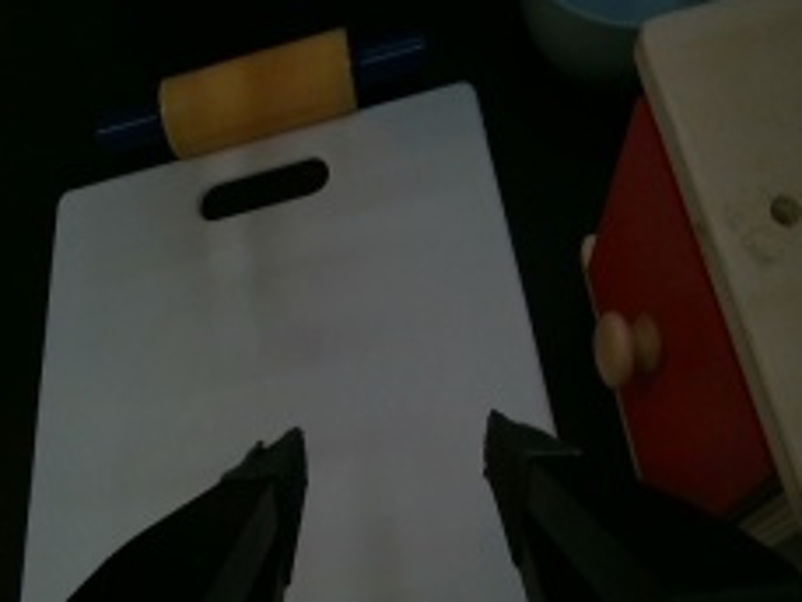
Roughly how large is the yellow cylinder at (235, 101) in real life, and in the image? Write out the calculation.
True size ≈ 10.7 cm
Edges: (166, 121), (348, 69)
Size in pixels = √((348 - 166)² + (121 - 69)²) = 189 px
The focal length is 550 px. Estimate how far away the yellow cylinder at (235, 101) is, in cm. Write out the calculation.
Distance = focal length × true size / size in pixels = 550 × 10.7 / 189 = 31.1 cm
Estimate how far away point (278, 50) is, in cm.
31.1
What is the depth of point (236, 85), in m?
0.309
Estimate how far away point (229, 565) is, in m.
0.091
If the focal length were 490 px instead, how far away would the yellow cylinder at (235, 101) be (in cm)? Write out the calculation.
Distance = focal length × true size / size in pixels = 490 × 10.7 / 189 = 27.7 cm
